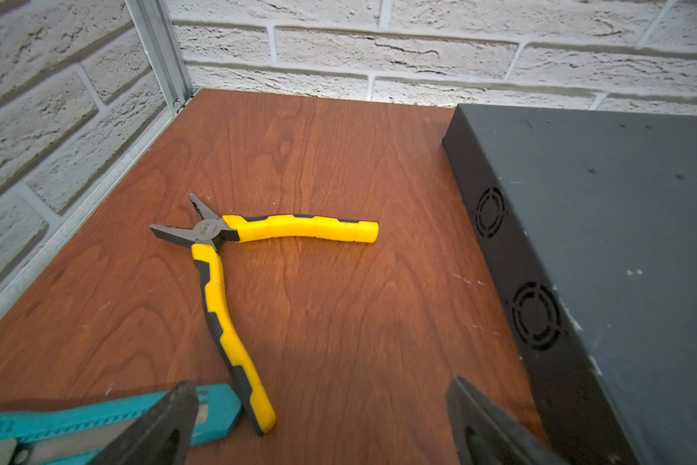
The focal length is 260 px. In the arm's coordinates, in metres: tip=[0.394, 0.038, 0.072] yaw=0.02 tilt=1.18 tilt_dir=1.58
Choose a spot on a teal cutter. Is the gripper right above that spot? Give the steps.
Teal cutter: at (44, 444)
Going straight down, the gripper lands at: (322, 418)
Gap right in the picture ≈ -0.137 m
Gap up in the picture ≈ -0.011 m
Picture right, in the arm's axes = (cos(yaw), sin(yaw)) = (cos(0.02), sin(0.02)) = (1.000, 0.020)
Picture up, in the arm's axes = (-sin(yaw), cos(yaw)) = (-0.020, 1.000)
Move = gap right × picture right + gap up × picture up = -0.137 × (1.000, 0.020) + (-0.011) × (-0.020, 1.000) = (-0.137, -0.014) m
Goal = tip + move = (0.394, 0.038) + (-0.137, -0.014) = (0.257, 0.024) m
Length of the move = √((-0.137)² + (-0.014)²) = 0.138 m
Lined up (within 0.02 m)? 0.138 ≥ 0.02, so no
